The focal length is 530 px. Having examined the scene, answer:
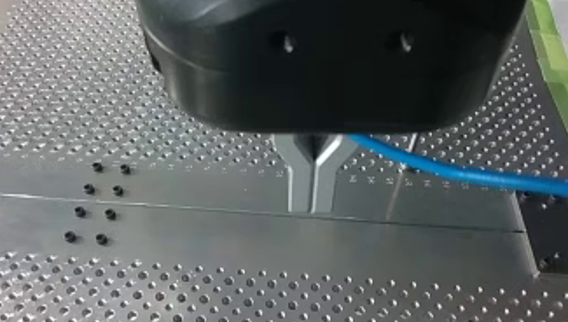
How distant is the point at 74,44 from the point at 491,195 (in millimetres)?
557

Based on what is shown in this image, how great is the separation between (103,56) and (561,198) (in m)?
0.573

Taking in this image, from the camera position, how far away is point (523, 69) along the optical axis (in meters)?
0.712

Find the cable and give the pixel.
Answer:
(474, 175)

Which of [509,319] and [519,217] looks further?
[519,217]

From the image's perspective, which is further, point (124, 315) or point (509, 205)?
point (509, 205)

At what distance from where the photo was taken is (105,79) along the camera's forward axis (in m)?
0.671

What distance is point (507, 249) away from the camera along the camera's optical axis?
1.717 feet

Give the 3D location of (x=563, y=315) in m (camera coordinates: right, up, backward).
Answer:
(0.250, -0.138, -0.479)

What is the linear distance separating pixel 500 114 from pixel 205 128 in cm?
35.6

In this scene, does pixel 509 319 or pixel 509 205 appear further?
pixel 509 205

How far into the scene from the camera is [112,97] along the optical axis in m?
0.649

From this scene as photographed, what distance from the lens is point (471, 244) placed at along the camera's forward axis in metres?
0.526

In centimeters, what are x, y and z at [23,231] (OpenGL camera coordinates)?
(-25.4, -6.9, -51.4)

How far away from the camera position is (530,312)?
48.0 centimetres

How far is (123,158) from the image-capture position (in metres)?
0.583

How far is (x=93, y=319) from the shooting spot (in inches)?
18.02
